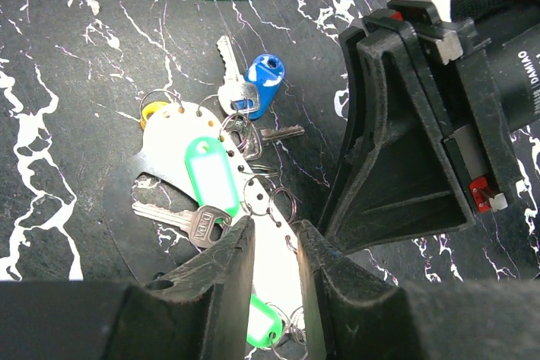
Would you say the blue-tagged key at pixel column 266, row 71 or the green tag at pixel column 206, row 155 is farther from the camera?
blue-tagged key

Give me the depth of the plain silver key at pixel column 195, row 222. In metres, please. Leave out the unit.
0.181

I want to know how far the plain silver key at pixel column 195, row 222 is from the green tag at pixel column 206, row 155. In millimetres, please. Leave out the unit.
38

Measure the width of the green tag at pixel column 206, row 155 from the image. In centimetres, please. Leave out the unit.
2.2

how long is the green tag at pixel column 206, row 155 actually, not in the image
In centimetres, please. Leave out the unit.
4.0

